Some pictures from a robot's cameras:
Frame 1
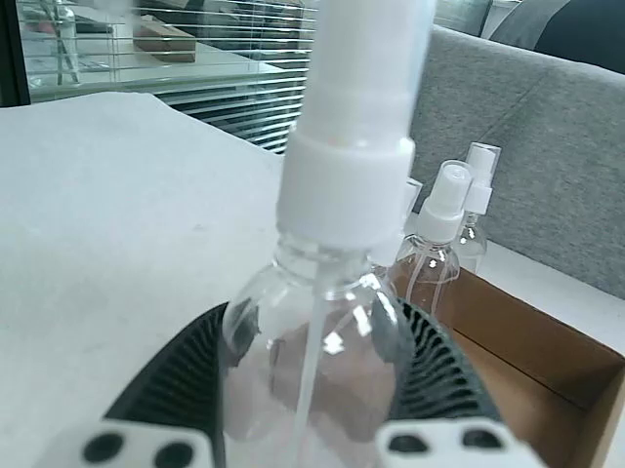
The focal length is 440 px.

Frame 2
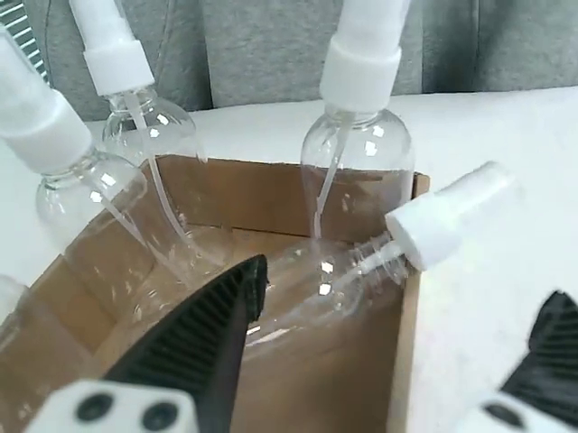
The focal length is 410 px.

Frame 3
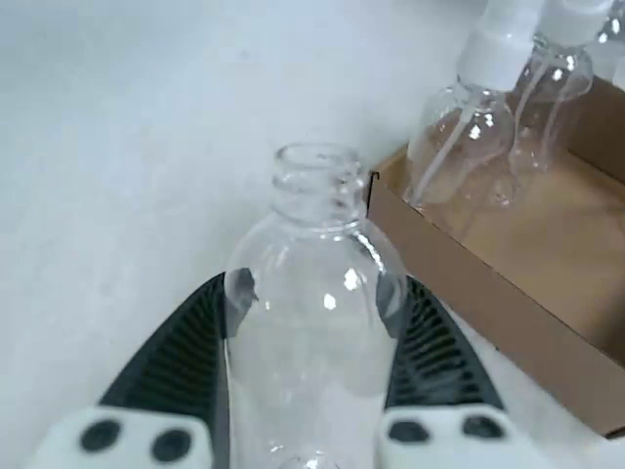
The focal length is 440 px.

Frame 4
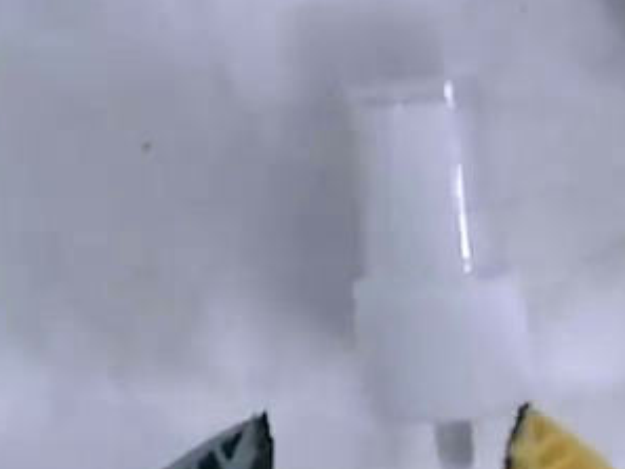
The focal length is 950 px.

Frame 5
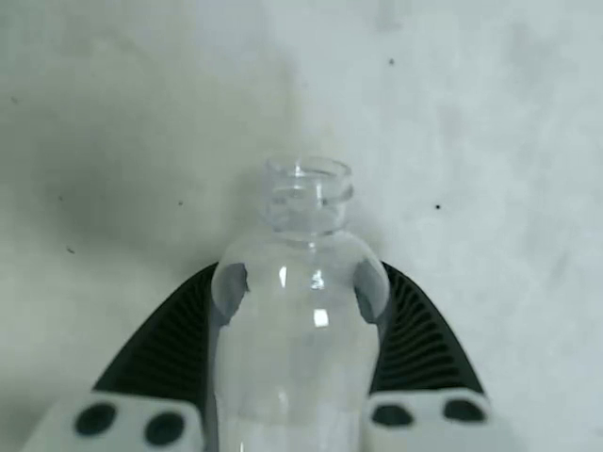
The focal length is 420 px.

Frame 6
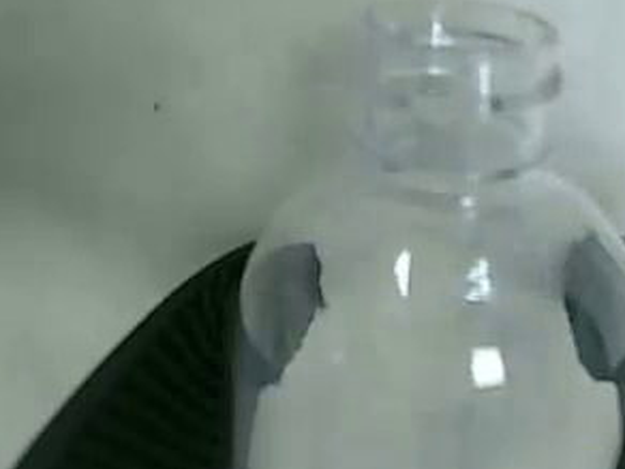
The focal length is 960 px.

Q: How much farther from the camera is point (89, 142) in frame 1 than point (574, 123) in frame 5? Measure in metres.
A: 0.447
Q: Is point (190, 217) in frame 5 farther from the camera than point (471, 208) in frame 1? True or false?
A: false
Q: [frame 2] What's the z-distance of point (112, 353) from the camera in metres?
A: 0.200
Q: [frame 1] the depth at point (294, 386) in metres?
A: 0.094
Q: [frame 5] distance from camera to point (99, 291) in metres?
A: 0.137
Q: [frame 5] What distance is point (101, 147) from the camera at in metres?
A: 0.117
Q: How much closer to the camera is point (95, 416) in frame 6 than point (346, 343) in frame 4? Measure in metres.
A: 0.042
